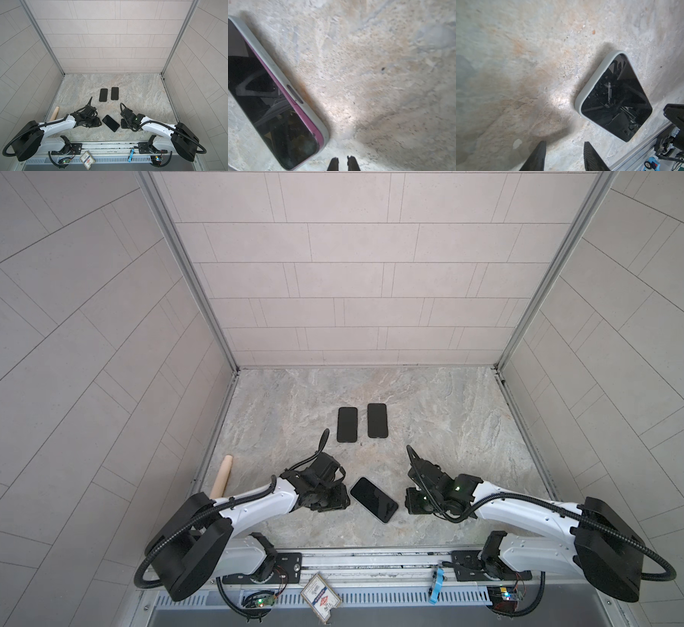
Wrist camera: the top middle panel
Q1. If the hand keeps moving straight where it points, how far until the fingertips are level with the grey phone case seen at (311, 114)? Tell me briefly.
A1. About 37 millimetres.

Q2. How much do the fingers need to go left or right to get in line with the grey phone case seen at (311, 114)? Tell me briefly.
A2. Probably 25 millimetres left.

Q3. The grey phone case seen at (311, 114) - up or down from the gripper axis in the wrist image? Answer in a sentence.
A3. It has to go up to point at the grey phone case seen at (311, 114).

